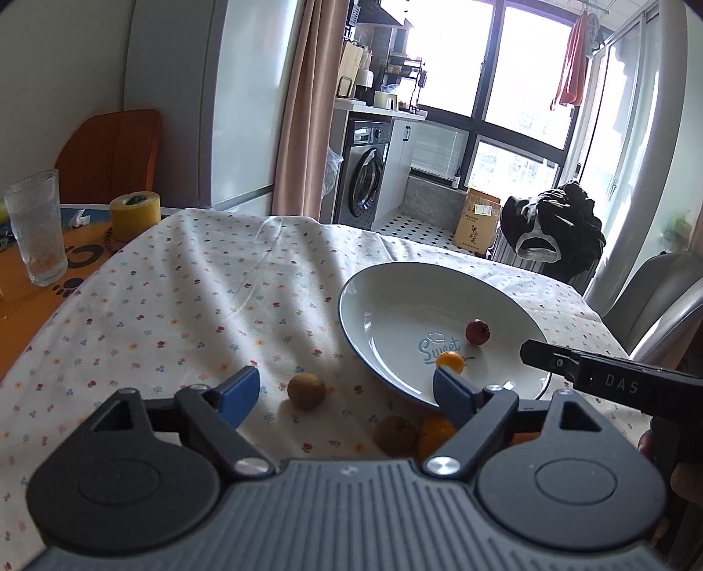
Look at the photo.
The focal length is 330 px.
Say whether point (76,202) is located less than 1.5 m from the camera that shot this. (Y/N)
Y
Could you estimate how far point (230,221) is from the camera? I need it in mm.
~469 mm
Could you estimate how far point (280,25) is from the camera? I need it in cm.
~77.7 cm
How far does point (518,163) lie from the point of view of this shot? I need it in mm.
~2317 mm
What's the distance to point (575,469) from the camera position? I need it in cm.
~4.9 cm
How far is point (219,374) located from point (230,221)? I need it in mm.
~304 mm
